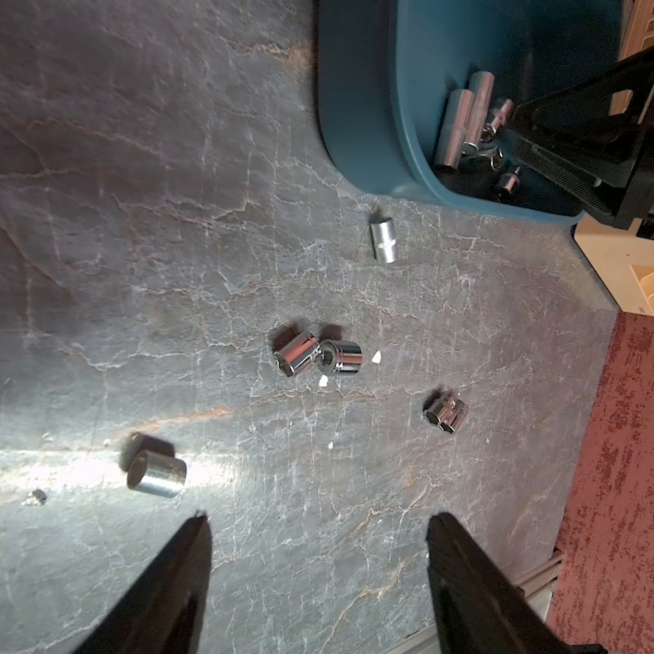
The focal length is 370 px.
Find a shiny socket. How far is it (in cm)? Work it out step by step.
Position in the image: (299, 352)
Endpoints: (279, 369), (317, 339)
Apparent size = √((317 − 279)² + (369 − 339)²) = 48 px
True size ≈ 2.5 cm
Distance = focal length × true size ÷ apparent size = 370 × 2.5 ÷ 48 = 19.3 cm
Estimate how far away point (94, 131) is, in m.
0.13
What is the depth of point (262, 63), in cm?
16.9
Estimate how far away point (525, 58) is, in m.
0.30
